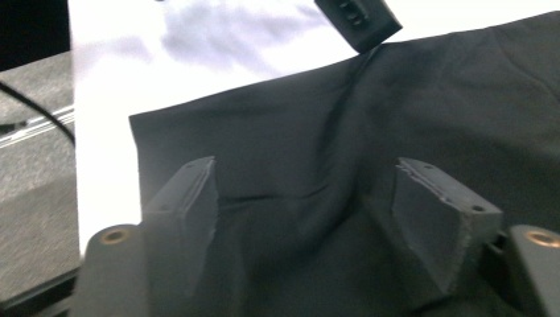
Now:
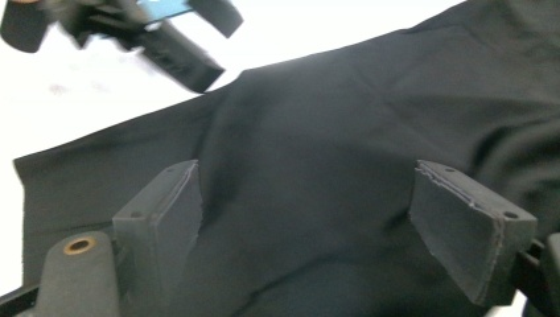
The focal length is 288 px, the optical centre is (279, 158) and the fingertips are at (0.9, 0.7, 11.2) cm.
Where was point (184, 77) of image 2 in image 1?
[353, 33]
